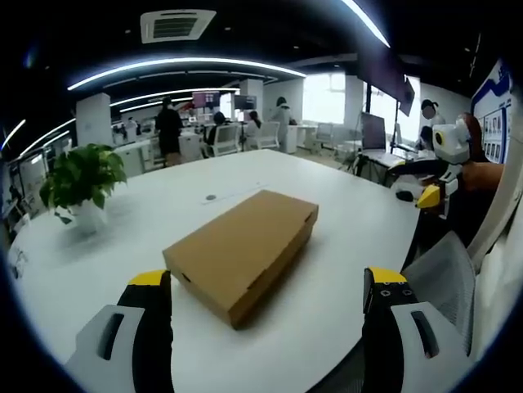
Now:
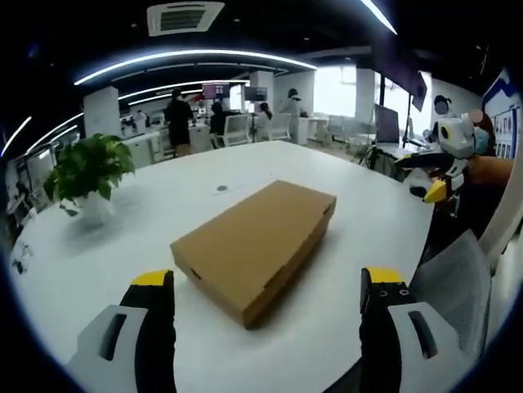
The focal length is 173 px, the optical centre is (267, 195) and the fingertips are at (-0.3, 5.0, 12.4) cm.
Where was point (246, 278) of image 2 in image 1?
[231, 281]
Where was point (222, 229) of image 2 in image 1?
[209, 237]
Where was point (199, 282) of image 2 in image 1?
[189, 285]
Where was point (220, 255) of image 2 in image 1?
[207, 261]
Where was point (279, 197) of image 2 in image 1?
[264, 206]
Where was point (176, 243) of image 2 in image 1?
[168, 250]
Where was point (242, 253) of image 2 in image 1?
[227, 258]
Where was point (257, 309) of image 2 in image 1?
[243, 309]
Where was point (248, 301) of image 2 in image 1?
[232, 301]
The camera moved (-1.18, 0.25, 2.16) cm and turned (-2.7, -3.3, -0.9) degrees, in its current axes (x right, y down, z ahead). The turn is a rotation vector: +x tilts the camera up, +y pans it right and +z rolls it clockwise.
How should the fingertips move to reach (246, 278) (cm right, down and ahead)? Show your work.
Same point in image 1: (231, 281)
Lens distortion: small
Corrected for the turn = (231, 281) rotated by (2.7, 3.3, 0.9) degrees = (241, 270)
Shift in y = 270 − 278 = -8 px, too small to triangulate
Estimated depth ≈ 18.7 cm
Right of the camera ≈ -2.6 cm
Down from the camera ≈ 9.9 cm
Offset = (right, down, depth) − fingertips = (-2.6, 9.9, 18.7) − (-0.3, 5.0, 12.4) = (-2.3, 4.9, 6.3) cm
Between the fingers? no
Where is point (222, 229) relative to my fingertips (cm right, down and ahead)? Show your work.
Same point in image 1: (209, 237)
Lens distortion: small
Corrected for the turn = (209, 237) rotated by (2.7, 3.3, 0.9) degrees = (220, 227)
Shift in x = 220 − 222 = -2 px, too small to triangulate
Estimated depth ≈ 26.5 cm
Right of the camera ≈ -7.2 cm
Down from the camera ≈ 5.5 cm
Offset = (right, down, depth) − fingertips = (-7.2, 5.5, 26.5) − (-0.3, 5.0, 12.4) = (-6.9, 0.5, 14.1) cm
Between the fingers? no
